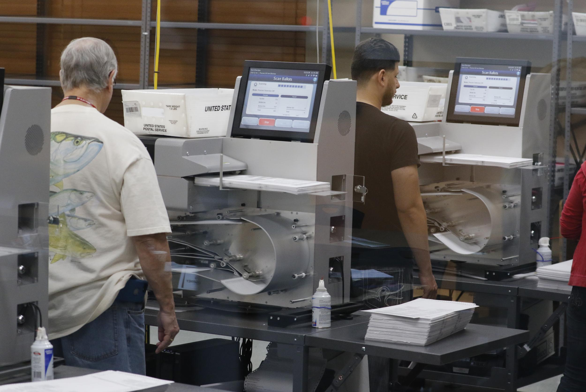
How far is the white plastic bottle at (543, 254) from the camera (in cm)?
656.6
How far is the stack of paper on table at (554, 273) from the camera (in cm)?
597.3
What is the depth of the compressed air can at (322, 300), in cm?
487.9
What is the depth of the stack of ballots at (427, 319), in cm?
445.3
